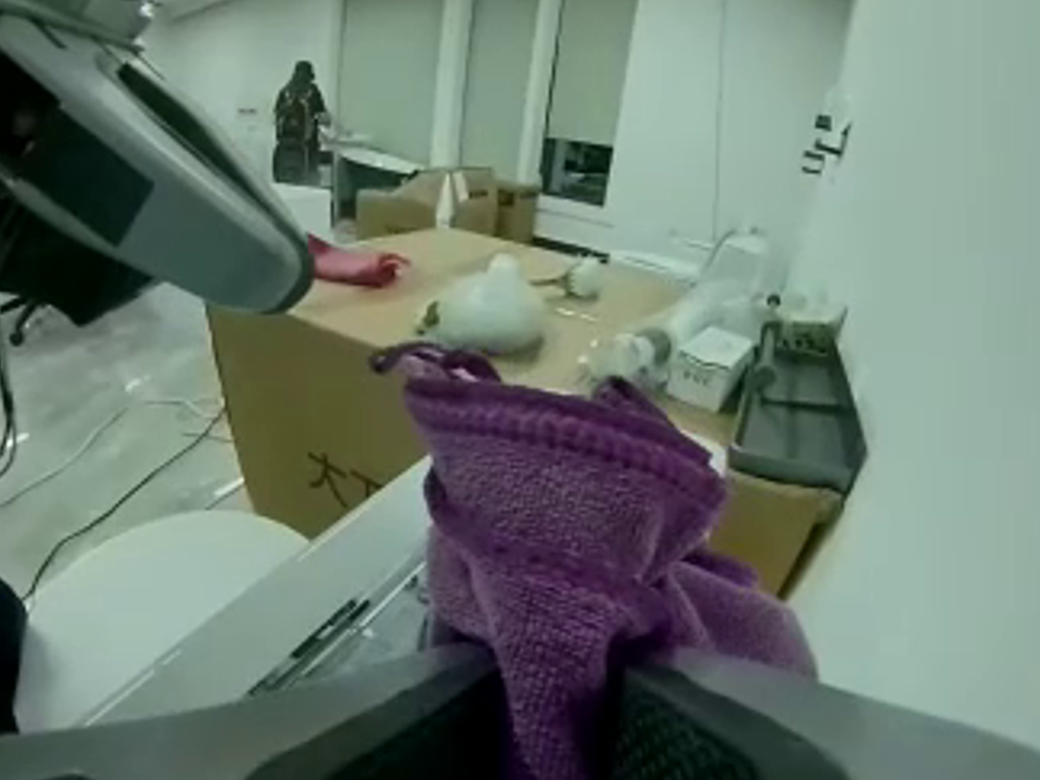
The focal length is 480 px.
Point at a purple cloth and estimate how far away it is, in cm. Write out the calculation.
Location: (576, 511)
Edges: (441, 624), (715, 521)
Apparent size = sqrt((715 - 441)^2 + (624 - 521)^2) = 293 px
True size ≈ 6.4 cm
Depth = focal length * true size / apparent size = 480 * 6.4 / 293 = 10.5 cm
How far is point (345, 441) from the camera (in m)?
0.573
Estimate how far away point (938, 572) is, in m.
0.176
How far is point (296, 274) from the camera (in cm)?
12.2
